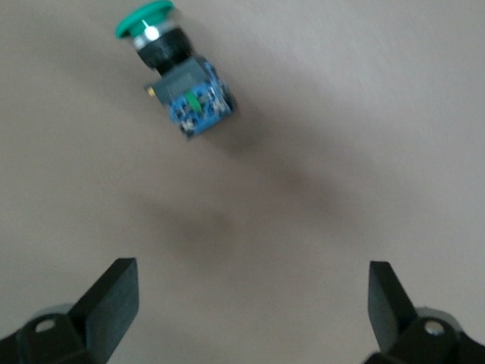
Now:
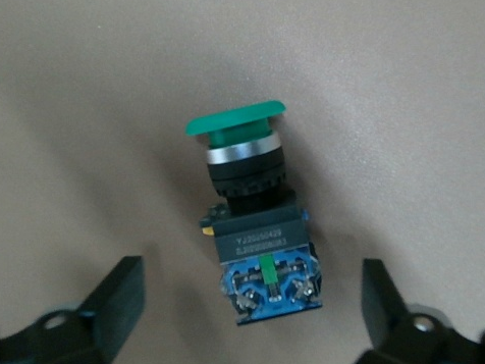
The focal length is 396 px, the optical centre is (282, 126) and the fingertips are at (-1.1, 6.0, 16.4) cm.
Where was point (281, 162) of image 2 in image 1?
[179, 35]
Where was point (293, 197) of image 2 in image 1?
[191, 51]
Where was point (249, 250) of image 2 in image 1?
[176, 91]
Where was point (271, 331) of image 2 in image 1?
[212, 142]
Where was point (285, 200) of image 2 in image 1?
[187, 54]
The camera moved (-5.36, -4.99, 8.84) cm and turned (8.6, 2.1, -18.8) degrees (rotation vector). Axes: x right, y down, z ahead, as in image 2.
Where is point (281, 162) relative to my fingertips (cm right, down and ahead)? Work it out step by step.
Match in image 1: (179, 35)
Lens distortion: small
Corrected for the turn = (179, 35) rotated by (-8.6, -2.1, 18.8) degrees = (192, 65)
Parallax in y = 65 - 162 = -97 px
Pixels from centre = 65 - 126 = -61 px
Depth = (focal length * move down - pixels from centre * move ahead) / parallax = (396 * (-4.99) - (-61) * 8.84) / (-97) = (-1976.04 - (-539.24)) / (-97) = -1436.8 / (-97) = 14.8 cm
Right of the camera = (x - centre x) * depth / focal length = (281 - 282) * 14.8 / 396 = 0.0 cm
Down from the camera = (y - centre y) * depth / focal length = (162 - 126) * 14.8 / 396 = 1.3 cm
Offset = (right, down, depth) - fingertips = (0.0, 1.3, 14.8) - (-1.1, 6.0, 16.4) = (1.1, -4.7, -1.6) cm
Would closing now pinch that exact spot? no
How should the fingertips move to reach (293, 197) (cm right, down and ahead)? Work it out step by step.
Match in image 1: (191, 51)
Lens distortion: small
Corrected for the turn = (191, 51) rotated by (-8.6, -2.1, 18.8) degrees = (197, 83)
Parallax in y = 83 - 197 = -114 px
Pixels from centre = 83 - 126 = -43 px
Depth = (focal length * move down - pixels from centre * move ahead) / parallax = (396 * (-4.99) - (-43) * 8.84) / (-114) = (-1976.04 - (-380.12)) / (-114) = -1595.92 / (-114) = 14.0 cm
Right of the camera = (x - centre x) * depth / focal length = (293 - 282) * 14.0 / 396 = 0.4 cm
Down from the camera = (y - centre y) * depth / focal length = (197 - 126) * 14.0 / 396 = 2.5 cm
Offset = (right, down, depth) - fingertips = (0.4, 2.5, 14.0) - (-1.1, 6.0, 16.4) = (1.5, -3.5, -2.4) cm
Would closing now pinch that exact spot? no
